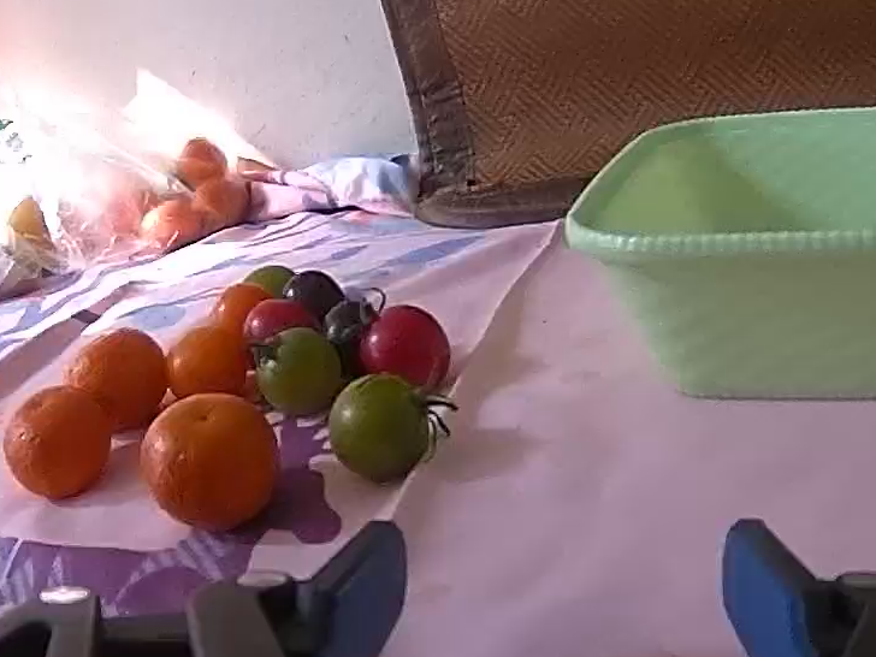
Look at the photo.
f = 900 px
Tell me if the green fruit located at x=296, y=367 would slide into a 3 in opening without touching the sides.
Yes
